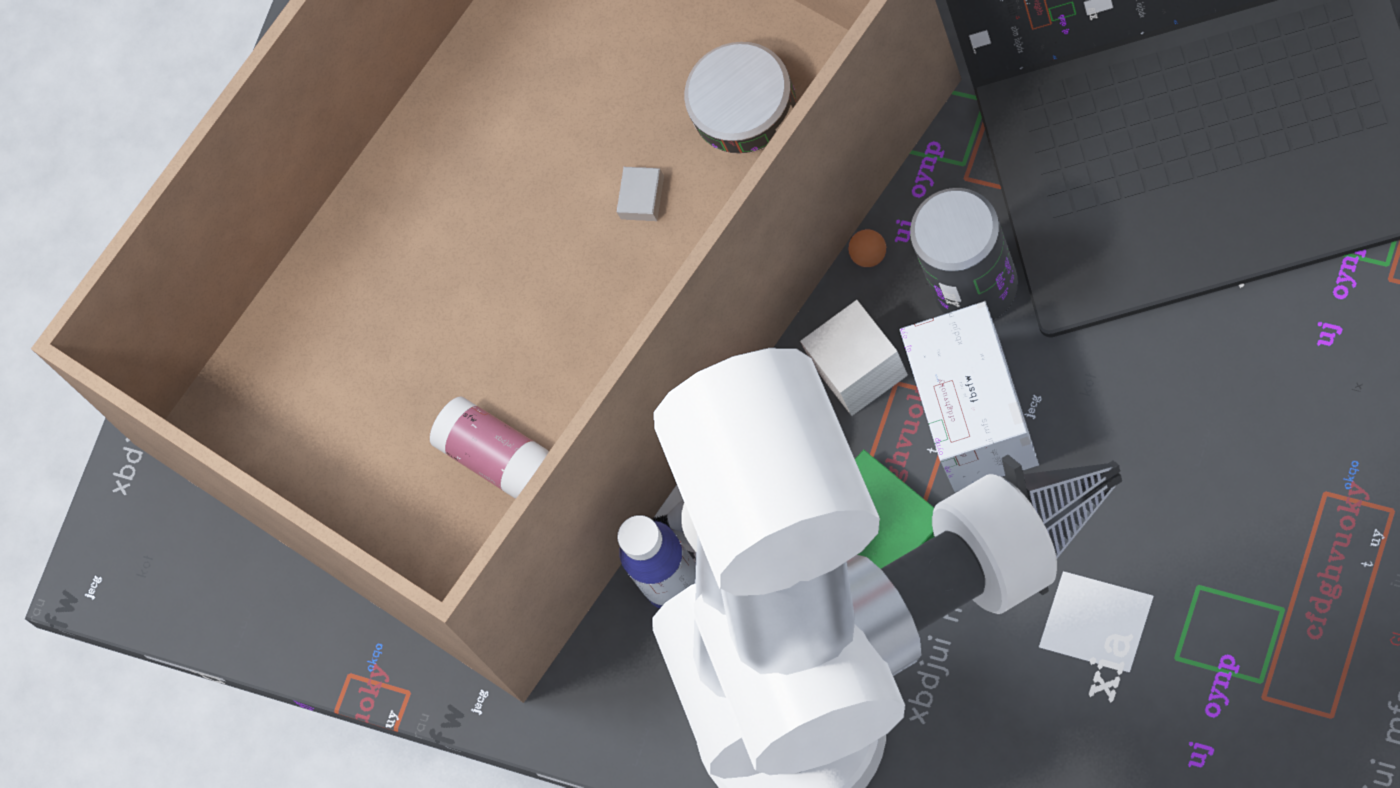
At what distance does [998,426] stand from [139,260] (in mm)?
660

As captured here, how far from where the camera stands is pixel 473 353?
9.272 ft

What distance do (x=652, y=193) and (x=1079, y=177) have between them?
1.103ft

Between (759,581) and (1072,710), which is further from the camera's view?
(1072,710)

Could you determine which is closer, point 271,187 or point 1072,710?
point 1072,710

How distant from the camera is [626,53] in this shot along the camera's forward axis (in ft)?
9.476

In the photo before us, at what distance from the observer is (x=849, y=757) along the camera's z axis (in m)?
2.617

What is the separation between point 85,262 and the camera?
12.783ft

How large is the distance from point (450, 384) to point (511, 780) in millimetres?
868

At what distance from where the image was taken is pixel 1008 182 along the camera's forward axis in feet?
9.090

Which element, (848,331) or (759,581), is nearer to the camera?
(759,581)

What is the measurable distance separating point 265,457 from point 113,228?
113.4 centimetres

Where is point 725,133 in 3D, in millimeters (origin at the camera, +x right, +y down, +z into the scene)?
(20, -204, 2807)

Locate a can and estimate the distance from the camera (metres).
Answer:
(964,252), 2.639 metres

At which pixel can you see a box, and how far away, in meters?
(968,395), 2.648 meters

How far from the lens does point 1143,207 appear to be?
2.740 meters

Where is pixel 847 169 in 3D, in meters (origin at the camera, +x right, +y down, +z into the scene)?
(0.112, -0.171, 2.718)

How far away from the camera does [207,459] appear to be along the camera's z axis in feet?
8.533

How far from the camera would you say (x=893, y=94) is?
2.718m
